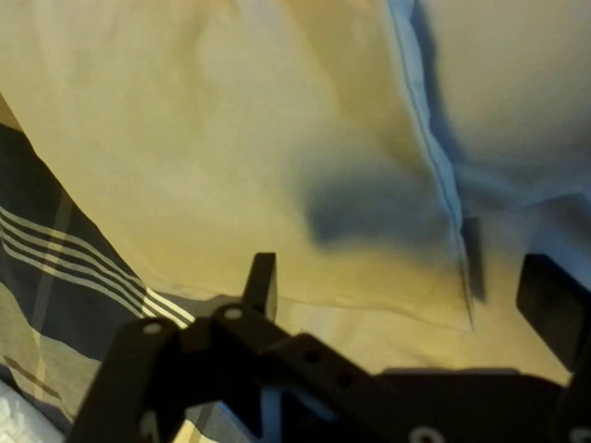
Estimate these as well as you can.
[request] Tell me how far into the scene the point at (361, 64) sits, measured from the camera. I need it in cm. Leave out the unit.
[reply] 15.9
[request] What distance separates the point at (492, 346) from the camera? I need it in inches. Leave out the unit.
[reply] 7.9
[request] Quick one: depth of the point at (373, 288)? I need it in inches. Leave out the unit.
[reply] 8.1
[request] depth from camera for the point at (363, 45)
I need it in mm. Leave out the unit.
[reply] 156
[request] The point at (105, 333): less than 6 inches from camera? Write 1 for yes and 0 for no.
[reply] 0
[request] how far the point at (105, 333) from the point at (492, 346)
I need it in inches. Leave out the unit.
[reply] 10.9
